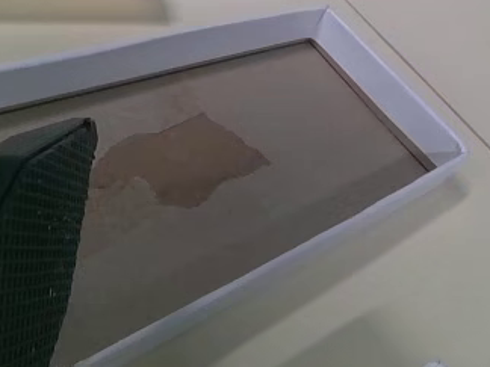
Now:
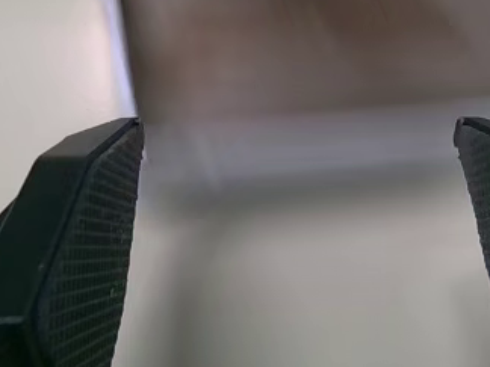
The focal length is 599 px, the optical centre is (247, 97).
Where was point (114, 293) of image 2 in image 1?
on the gripper
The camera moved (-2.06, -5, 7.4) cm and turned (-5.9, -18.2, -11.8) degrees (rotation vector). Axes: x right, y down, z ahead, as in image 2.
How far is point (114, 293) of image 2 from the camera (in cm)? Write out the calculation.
In image 1: it moves with the camera, so can't triangulate
Depth ≈ 8.1 cm
